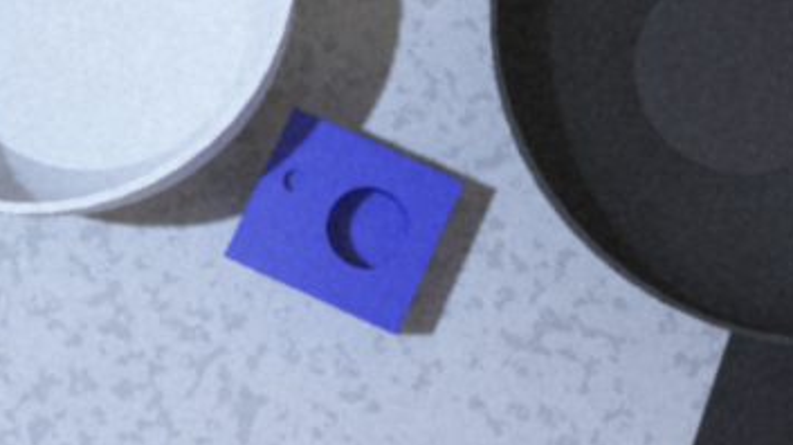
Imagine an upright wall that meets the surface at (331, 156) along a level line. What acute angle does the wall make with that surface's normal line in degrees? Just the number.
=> 0
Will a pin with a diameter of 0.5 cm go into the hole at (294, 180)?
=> Yes.
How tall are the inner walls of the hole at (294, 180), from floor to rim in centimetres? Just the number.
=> 0.4
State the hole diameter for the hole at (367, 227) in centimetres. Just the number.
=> 3.4
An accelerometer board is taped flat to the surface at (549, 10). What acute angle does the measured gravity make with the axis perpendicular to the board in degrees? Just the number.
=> 40
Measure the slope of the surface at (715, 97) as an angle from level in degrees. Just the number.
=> 0
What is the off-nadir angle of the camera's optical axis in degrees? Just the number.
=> 6
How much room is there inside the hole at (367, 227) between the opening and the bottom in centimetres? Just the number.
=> 1.9
